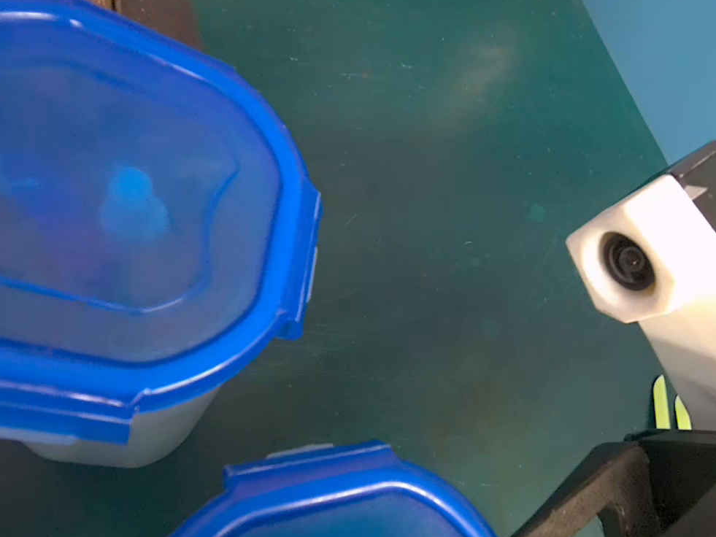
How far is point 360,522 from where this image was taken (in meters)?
0.101

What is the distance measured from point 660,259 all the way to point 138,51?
12.7 cm

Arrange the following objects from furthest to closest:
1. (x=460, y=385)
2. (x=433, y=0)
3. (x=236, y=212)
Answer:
(x=433, y=0)
(x=460, y=385)
(x=236, y=212)

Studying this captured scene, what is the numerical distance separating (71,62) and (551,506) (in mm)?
155

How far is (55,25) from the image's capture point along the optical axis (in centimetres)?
11.4

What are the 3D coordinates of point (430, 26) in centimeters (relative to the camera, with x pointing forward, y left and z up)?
(39.3, -5.9, 17.7)

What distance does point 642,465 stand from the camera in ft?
0.443

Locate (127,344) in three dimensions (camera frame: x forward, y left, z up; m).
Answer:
(0.096, 0.040, -0.013)

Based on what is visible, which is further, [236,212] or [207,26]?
[207,26]

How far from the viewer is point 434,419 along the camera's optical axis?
266mm

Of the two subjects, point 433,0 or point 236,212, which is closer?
point 236,212

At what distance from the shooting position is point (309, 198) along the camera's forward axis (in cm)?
12.0

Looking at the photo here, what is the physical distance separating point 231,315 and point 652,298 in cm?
10.3

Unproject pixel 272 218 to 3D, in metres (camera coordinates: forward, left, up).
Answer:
(0.115, 0.018, 0.010)

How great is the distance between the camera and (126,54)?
0.118 m

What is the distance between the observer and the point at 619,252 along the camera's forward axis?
122mm

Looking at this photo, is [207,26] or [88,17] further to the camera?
[207,26]

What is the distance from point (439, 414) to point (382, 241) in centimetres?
10.1

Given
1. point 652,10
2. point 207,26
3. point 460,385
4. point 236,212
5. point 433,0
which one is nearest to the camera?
point 236,212

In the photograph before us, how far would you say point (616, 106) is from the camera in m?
0.468

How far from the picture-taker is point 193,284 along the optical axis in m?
0.103

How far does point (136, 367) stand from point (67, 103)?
0.052 metres

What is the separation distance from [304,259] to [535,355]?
241 millimetres
